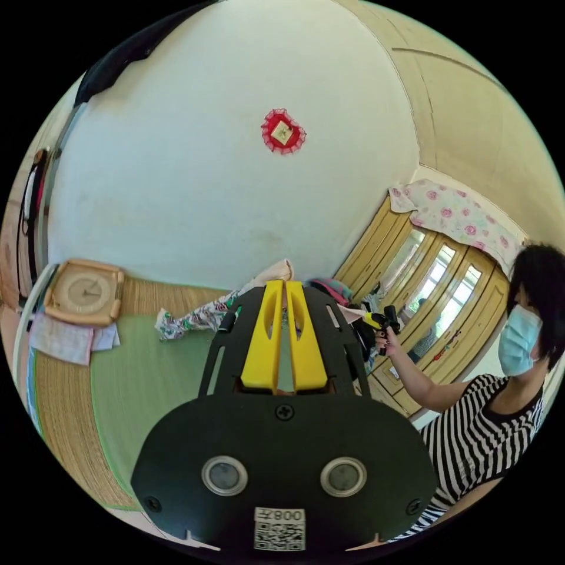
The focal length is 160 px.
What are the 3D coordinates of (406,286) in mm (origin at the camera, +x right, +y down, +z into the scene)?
(1653, -17, 1923)

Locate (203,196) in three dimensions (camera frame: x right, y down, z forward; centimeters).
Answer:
(-50.8, -55.8, 84.7)

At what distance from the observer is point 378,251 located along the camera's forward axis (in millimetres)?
2160

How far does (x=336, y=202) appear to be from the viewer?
153.2 cm

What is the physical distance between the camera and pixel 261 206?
113.5cm

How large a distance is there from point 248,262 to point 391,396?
241.7 centimetres

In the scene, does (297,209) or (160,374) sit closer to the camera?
(160,374)

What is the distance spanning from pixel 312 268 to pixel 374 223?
1.261 metres

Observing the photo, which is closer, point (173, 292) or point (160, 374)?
point (160, 374)

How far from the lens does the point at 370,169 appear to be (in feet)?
4.836

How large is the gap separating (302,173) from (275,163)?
0.272 metres

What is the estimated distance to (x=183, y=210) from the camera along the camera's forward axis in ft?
2.705

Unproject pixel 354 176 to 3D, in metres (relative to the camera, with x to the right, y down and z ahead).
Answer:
(0.713, -1.164, 1.427)

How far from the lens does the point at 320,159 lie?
111.8 cm

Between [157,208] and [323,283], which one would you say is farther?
[323,283]

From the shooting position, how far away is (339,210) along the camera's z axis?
1.635 meters

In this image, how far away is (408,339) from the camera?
6.054ft

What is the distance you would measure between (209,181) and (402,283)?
2.437 metres

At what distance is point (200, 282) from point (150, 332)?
0.653m

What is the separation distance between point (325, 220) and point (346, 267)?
3.430 ft

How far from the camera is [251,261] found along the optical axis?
4.643ft

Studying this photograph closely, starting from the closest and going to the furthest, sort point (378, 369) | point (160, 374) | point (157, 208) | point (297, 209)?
point (160, 374) → point (157, 208) → point (297, 209) → point (378, 369)

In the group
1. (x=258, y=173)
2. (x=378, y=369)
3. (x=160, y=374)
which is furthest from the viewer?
(x=378, y=369)
